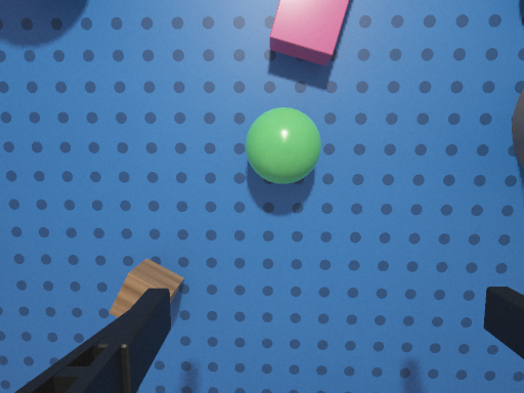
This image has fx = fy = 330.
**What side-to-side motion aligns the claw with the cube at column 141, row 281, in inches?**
3.5 inches left

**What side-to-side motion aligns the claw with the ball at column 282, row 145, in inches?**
0.5 inches left

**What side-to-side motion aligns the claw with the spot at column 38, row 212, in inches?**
6.4 inches left

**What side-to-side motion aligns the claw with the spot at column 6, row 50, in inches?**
6.8 inches left

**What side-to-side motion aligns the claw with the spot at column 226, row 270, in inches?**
1.8 inches left

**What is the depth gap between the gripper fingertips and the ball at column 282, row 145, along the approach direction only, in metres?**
~0.047 metres

